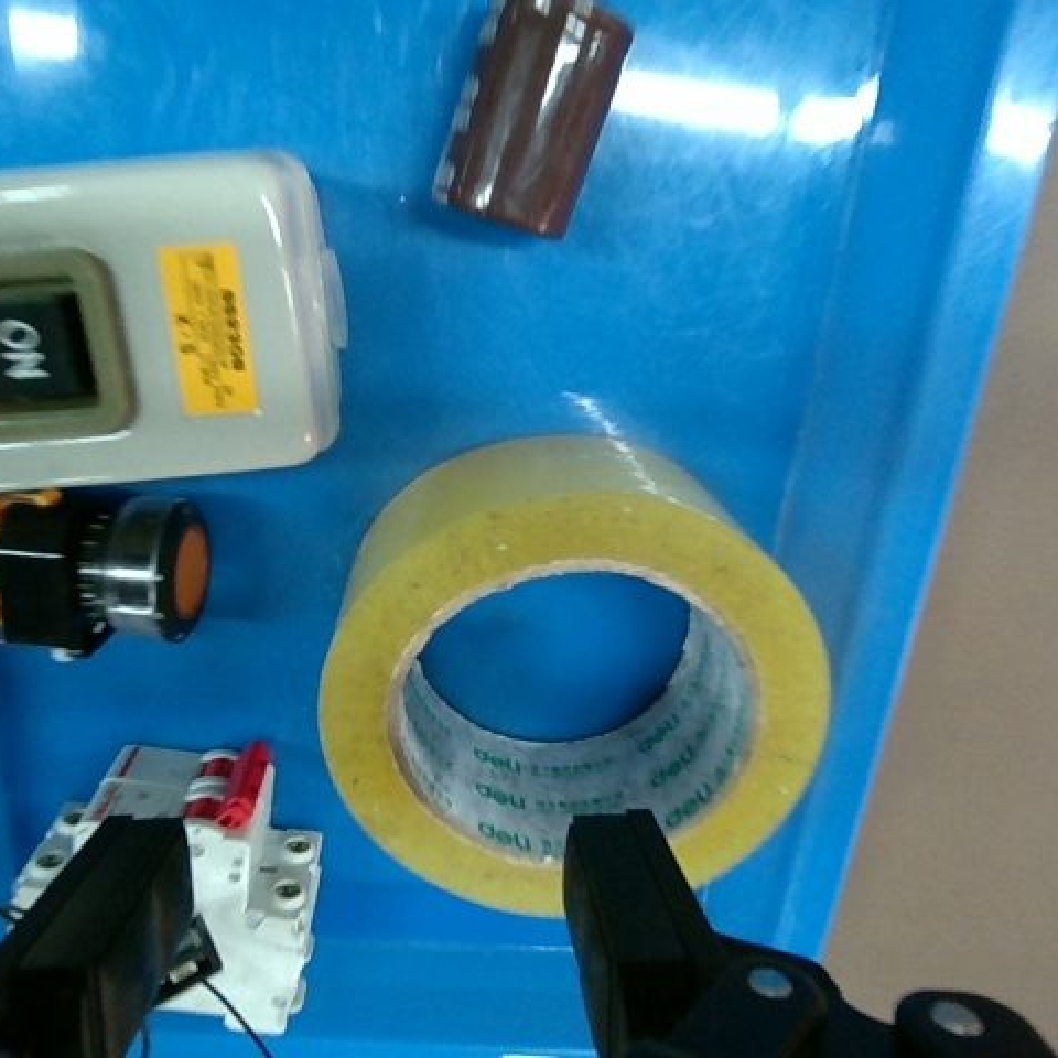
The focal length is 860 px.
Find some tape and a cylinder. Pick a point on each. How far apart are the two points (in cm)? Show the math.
Tape: at (580, 673), depth ≈ 24.0 cm
Cylinder: at (534, 113), depth ≈ 16.6 cm
Difference across the image ≈ 12.3 cm
Depth difference = 24.0 − 16.6 = 7.4 cm
Total distance = √(difference across the image² + depth difference²) = √(12.3² + 7.4²) = 14.4 cm
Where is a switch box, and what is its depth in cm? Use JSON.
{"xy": [54, 320], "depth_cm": 15.1}
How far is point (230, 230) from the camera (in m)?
0.150
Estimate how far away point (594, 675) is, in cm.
24.0
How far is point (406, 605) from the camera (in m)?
0.176
